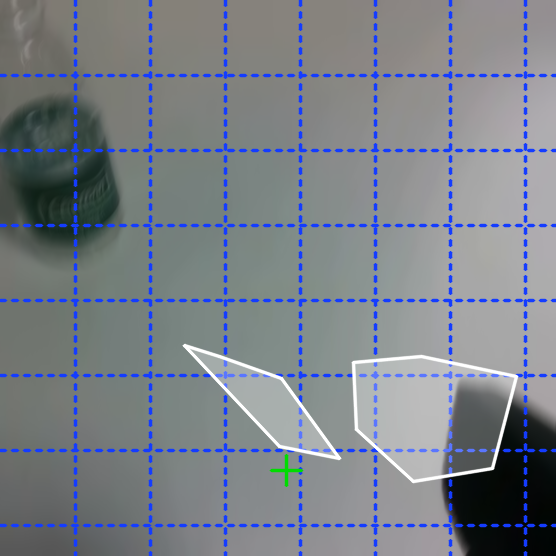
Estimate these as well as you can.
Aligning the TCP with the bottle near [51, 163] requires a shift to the left.
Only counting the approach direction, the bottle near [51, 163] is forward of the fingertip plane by 23.2 centimeters.
